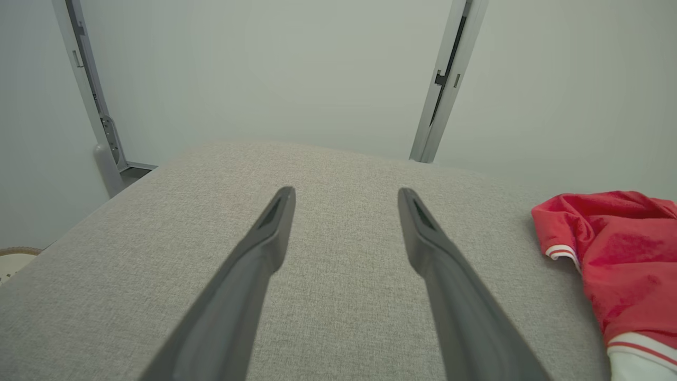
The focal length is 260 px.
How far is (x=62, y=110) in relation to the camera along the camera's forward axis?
20.59 inches

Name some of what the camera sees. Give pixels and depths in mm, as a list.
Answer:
- garment [619,254]: 231 mm

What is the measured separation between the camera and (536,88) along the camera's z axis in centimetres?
66.5

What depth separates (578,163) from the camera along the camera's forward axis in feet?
2.48

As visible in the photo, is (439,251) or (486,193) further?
(486,193)

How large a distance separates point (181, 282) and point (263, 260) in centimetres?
18.6

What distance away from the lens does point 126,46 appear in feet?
2.27

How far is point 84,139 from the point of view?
58.3 cm

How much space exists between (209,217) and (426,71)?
2.072ft

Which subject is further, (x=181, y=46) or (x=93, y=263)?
(x=181, y=46)

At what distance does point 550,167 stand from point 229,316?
0.98 meters

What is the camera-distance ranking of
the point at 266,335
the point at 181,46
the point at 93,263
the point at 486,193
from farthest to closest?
the point at 181,46, the point at 486,193, the point at 93,263, the point at 266,335

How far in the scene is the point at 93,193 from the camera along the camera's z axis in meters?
0.63

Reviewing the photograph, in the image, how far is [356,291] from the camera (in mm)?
224

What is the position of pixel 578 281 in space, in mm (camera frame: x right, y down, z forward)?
(249, 103, 257)

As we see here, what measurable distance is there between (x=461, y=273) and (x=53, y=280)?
0.32 meters

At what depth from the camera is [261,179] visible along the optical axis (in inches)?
13.97

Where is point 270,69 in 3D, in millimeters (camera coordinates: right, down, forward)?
(-187, -308, 699)
